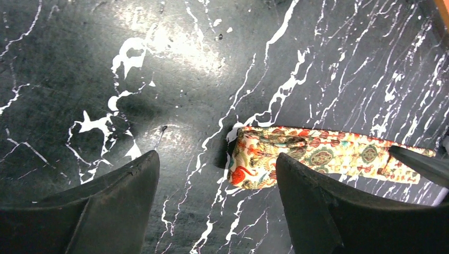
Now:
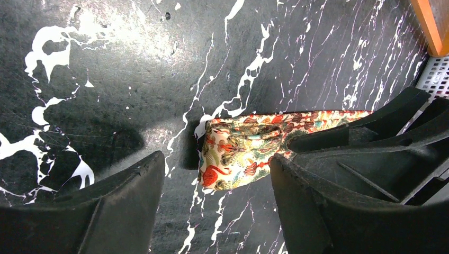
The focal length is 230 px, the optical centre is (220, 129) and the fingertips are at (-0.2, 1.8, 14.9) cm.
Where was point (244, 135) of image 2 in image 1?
[272, 142]
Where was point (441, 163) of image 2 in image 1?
out of view
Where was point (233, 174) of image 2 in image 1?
[259, 176]
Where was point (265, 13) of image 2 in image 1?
[302, 41]
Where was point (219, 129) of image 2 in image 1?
[250, 135]
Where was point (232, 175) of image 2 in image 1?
[258, 176]
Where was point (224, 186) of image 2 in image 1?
[250, 186]
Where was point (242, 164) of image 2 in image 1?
[267, 168]
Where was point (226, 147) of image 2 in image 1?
[255, 151]
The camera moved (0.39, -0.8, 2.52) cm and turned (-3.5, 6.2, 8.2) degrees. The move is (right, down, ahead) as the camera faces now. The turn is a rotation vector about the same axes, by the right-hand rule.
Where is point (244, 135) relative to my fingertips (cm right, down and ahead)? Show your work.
Match in image 1: (272, 142)
Lens distortion: small, but the point shifts too little to triangulate reliably
Depth by eye ≈ 16.9 cm
Right of the camera = (x - centre x) * depth / focal length = (244 - 220) * 16.9 / 230 = 1.8 cm
Down from the camera = (y - centre y) * depth / focal length = (135 - 129) * 16.9 / 230 = 0.4 cm
From the fingertips = (right, down, depth) - fingertips = (1.8, 0.4, 16.9) - (-0.2, 1.8, 14.9) = (2.0, -1.4, 2.0) cm
Is that point where the fingertips would close? no
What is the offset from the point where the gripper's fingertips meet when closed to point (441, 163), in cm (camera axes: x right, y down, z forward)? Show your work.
Match in image 1: out of view, so can't triangulate
Depth by eye ≈ 15.1 cm
Right of the camera ≈ 14.8 cm
Down from the camera ≈ 2.3 cm
From the fingertips = (right, down, depth) - fingertips = (14.8, 2.3, 15.1) - (-0.2, 1.8, 14.9) = (15.0, 0.5, 0.2) cm
Is that point where the fingertips would close? no
